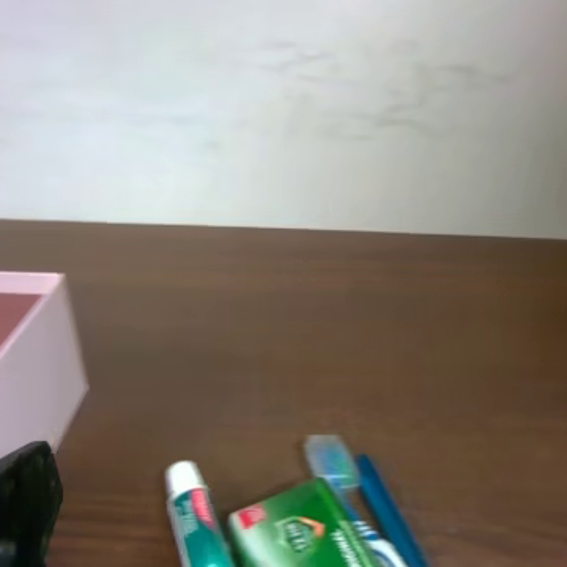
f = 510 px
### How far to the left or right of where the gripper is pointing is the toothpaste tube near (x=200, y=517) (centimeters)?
Close to 5.2 centimeters to the left.

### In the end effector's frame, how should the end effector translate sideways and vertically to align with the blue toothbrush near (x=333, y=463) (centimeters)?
It's 1.6 centimeters to the right and 14.9 centimeters down.

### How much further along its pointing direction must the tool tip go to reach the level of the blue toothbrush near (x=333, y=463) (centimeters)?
15.5 centimeters from the fingertips.

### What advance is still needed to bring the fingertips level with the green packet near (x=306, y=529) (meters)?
About 0.098 meters, forward only.

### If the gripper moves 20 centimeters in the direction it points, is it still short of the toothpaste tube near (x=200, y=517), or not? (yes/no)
no

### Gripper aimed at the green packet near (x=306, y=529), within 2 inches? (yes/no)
no

